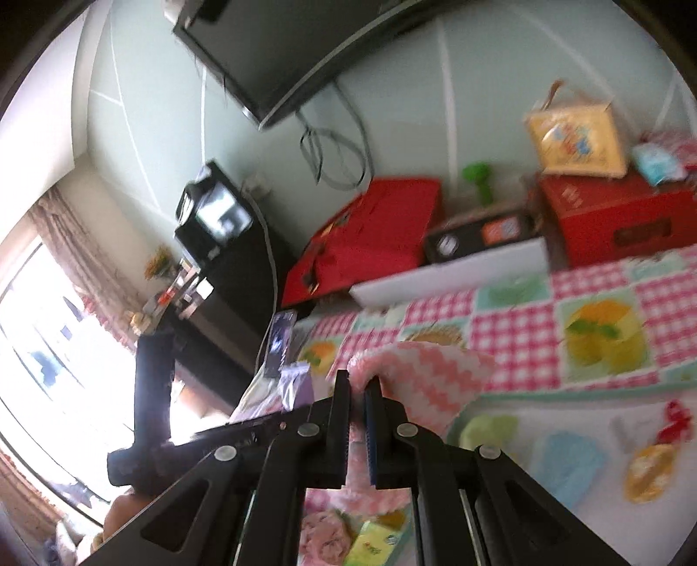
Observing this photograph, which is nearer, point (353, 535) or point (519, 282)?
point (353, 535)

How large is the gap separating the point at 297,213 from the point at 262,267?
24.0cm

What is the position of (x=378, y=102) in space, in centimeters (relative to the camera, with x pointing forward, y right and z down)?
(52.3, 6.3, -51.0)

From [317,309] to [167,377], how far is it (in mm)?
760

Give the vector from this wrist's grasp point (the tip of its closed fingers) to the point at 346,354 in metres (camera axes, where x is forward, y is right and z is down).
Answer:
(0.347, -0.014, 0.048)

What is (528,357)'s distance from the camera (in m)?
0.256

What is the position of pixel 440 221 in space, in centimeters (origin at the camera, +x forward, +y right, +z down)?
(54.7, 19.1, -18.8)

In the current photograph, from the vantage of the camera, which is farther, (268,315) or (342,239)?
(268,315)

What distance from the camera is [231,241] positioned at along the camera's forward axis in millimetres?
772

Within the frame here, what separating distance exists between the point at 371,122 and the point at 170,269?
188.3 centimetres

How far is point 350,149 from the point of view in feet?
2.137

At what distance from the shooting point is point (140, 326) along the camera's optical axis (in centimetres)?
155.5

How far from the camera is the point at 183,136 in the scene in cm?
81.4

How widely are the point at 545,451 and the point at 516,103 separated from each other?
64.4 cm

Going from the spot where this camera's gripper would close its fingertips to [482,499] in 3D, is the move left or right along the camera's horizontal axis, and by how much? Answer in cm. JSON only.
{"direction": "right", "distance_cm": 3.2}

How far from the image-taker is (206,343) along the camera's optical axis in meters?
0.760

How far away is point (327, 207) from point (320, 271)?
0.252 m

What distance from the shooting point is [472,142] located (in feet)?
1.651

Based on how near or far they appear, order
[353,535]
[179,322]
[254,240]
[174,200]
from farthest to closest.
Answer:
1. [174,200]
2. [254,240]
3. [179,322]
4. [353,535]

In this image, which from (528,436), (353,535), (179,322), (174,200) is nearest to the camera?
(528,436)

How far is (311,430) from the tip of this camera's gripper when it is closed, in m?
0.055

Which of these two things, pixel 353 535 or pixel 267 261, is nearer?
pixel 353 535

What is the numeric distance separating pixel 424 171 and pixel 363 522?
2.392 feet

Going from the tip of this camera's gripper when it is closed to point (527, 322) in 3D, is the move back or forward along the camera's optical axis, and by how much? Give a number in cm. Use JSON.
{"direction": "forward", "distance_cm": 15.8}

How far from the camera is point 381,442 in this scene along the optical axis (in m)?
0.073

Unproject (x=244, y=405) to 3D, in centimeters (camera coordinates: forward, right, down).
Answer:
(54.6, -24.7, 22.3)

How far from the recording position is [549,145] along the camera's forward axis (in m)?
0.347
